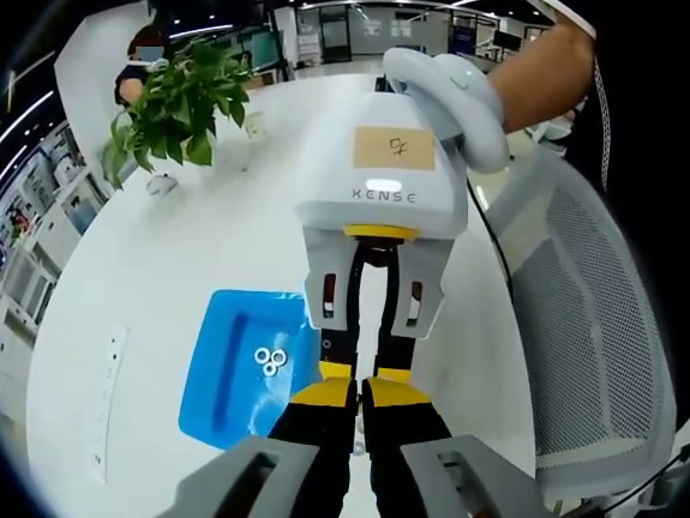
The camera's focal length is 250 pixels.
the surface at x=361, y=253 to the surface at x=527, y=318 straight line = 29.1 cm.
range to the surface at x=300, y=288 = 32.3 cm.
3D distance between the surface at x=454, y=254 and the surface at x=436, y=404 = 20.3 cm.
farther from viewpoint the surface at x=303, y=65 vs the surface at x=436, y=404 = The surface at x=303, y=65.
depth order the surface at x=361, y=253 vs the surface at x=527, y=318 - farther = The surface at x=527, y=318.
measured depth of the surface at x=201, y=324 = 29.9 cm.
